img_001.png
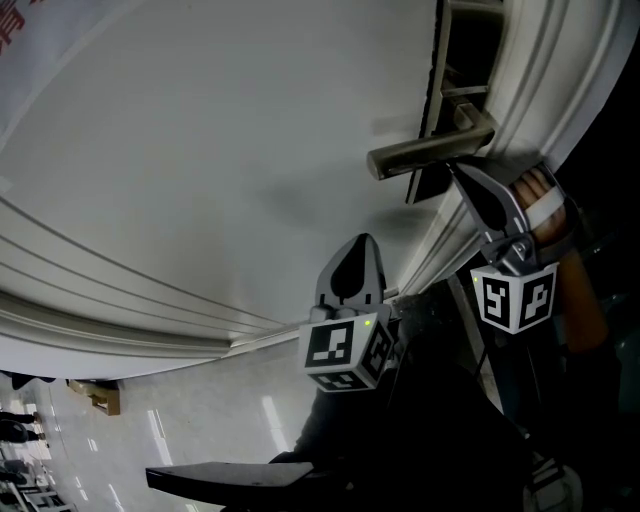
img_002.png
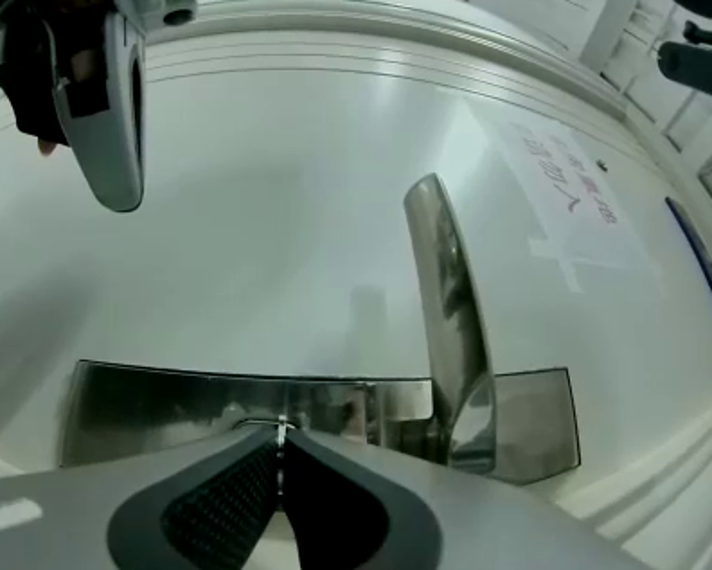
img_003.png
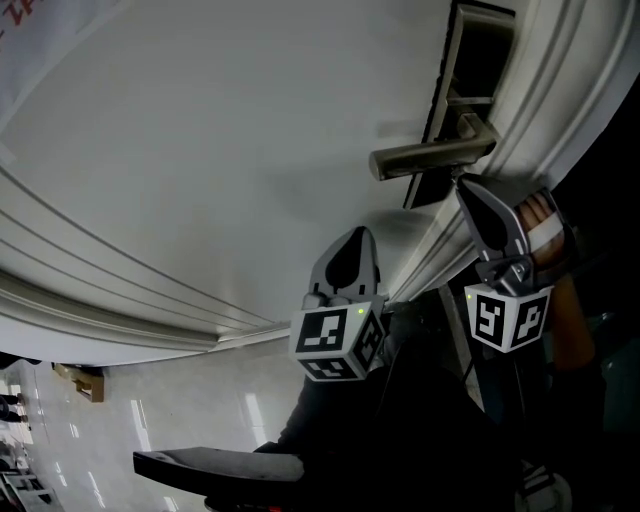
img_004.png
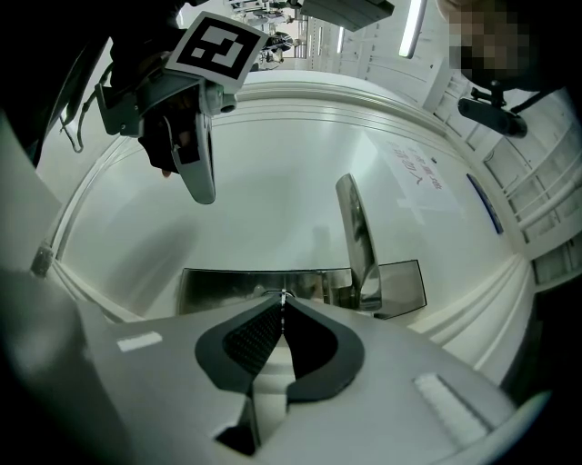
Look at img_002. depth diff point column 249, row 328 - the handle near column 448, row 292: 4.1 centimeters.
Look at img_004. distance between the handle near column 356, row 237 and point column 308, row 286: 7.6 centimeters.
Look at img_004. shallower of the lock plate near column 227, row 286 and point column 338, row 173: The lock plate near column 227, row 286.
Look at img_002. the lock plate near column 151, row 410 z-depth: 11.0 centimeters.
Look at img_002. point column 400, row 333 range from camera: 17.1 centimeters.
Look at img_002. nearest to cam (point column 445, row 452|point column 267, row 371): Point column 445, row 452.
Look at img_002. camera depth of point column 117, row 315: 13.4 centimeters.
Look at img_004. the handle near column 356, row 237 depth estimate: 11.2 centimeters.
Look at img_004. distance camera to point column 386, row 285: 14.7 centimeters.
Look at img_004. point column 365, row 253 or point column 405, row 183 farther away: Point column 405, row 183.
